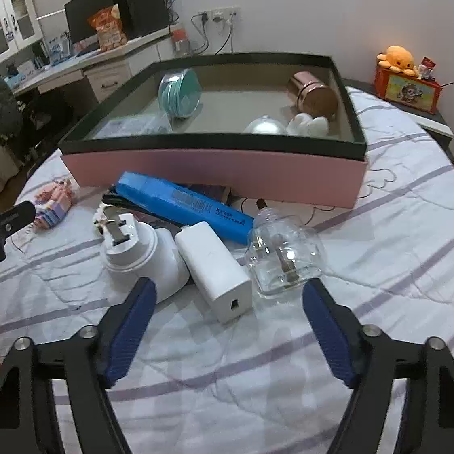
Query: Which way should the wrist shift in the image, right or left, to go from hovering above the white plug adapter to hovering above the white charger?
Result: Right.
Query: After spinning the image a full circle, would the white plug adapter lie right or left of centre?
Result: Left.
